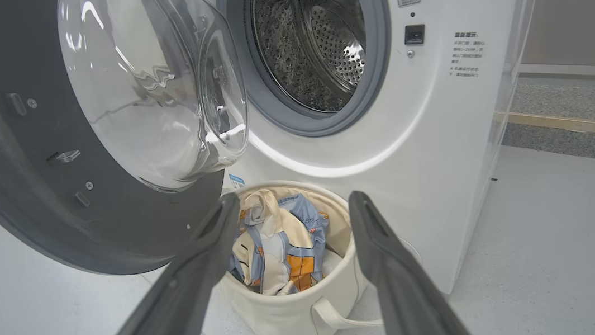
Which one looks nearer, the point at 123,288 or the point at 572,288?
the point at 572,288

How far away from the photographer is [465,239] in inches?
16.72

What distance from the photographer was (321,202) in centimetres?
56.1

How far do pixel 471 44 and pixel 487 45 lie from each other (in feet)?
0.05

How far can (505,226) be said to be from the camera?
2.124 ft

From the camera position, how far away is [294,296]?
35.5 centimetres

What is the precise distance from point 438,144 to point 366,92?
0.12 m

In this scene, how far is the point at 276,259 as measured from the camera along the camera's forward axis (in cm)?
43.9

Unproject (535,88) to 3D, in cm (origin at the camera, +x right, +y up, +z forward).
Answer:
(79.2, 26.2, 89.5)

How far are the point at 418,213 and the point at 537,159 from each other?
0.65 metres

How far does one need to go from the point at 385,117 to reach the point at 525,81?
2.821 ft

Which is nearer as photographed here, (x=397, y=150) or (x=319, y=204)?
(x=397, y=150)

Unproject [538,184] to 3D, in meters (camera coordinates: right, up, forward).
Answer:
(0.649, -0.047, 0.735)

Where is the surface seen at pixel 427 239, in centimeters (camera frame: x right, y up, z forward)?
(21.8, -12.1, 46.7)

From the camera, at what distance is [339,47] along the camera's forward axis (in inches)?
27.90

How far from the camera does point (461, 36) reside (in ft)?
0.94

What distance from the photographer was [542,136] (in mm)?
816

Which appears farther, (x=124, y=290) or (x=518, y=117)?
(x=518, y=117)

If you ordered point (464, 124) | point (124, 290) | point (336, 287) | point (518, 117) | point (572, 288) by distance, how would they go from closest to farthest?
point (464, 124)
point (336, 287)
point (572, 288)
point (124, 290)
point (518, 117)

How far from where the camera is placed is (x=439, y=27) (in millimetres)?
302

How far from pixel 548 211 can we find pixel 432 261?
41.1 cm

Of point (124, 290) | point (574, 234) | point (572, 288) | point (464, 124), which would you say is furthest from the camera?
point (124, 290)

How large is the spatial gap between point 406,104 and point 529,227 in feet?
1.69
